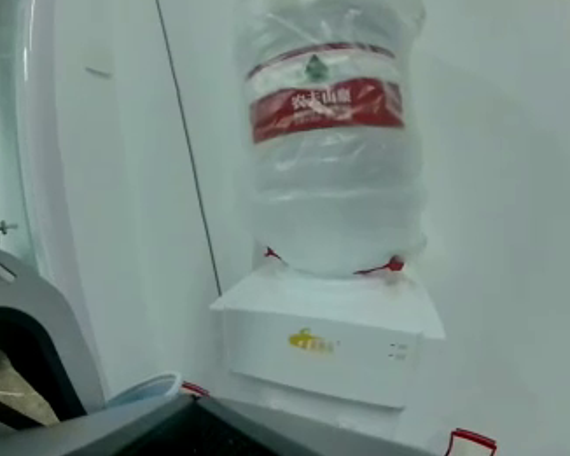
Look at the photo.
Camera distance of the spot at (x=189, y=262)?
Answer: 67.9 centimetres from the camera.
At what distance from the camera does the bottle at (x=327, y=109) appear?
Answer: Looks like 30.4 centimetres.
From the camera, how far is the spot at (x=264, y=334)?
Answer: Roughly 32.6 centimetres.
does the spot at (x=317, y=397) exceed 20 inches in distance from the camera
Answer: No.
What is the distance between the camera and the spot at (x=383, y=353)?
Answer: 28.5 centimetres.
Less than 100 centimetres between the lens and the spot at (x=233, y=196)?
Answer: Yes.
